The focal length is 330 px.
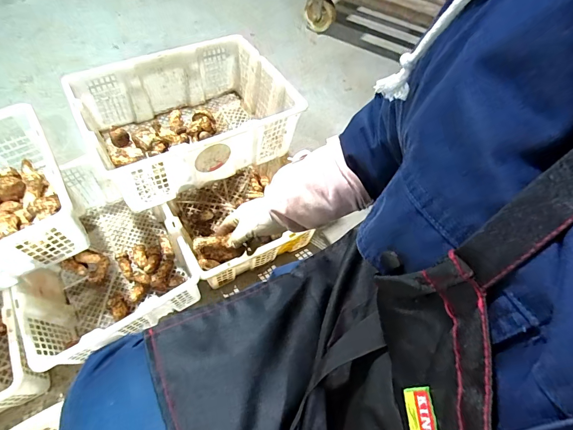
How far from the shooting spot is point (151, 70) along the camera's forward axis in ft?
2.760

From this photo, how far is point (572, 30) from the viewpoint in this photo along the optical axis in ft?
0.444

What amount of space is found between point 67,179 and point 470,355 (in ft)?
3.302

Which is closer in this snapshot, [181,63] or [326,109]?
[181,63]

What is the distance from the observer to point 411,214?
6.99 inches

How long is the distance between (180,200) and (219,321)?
73.3cm

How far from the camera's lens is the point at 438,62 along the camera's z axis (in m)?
0.193

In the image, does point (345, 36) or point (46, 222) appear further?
point (345, 36)

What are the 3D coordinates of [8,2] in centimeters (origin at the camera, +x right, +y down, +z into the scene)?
(-150.7, -115.1, 164.1)

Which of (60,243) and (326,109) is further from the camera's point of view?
(326,109)

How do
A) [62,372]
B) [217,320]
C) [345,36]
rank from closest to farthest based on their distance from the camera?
[217,320] < [62,372] < [345,36]

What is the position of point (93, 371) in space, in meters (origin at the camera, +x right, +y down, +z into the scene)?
(-0.178, 0.143, 0.285)

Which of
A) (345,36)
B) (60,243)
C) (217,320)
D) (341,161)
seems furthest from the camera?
(345,36)

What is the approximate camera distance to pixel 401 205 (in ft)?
0.602

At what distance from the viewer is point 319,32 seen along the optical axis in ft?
5.097

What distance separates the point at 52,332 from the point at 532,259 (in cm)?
85.7

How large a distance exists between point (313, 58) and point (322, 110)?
0.376 m

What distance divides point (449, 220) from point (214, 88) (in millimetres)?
955

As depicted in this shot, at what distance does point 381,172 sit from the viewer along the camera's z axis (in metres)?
0.420

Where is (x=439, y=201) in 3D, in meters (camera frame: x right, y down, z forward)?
(0.072, -0.007, 0.164)

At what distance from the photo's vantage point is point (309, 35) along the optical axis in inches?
60.68

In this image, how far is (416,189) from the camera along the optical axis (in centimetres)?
17.5

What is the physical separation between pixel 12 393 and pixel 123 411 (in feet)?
1.715
